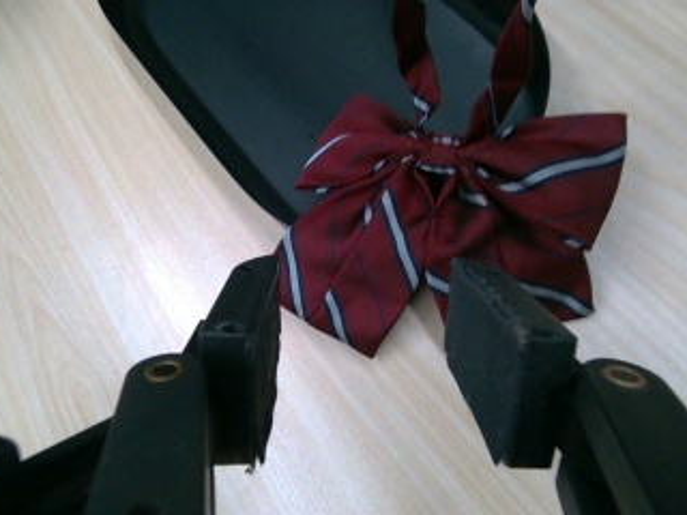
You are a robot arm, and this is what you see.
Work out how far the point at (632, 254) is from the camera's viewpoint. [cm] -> Roughly 20.8 cm
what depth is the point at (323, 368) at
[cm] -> Roughly 22.1 cm
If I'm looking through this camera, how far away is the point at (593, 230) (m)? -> Roughly 0.180 m
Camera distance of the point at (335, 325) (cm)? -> Roughly 20.8 cm
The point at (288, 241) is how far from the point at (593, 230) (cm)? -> Roughly 12.3 cm
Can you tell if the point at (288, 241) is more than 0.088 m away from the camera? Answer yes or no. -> Yes
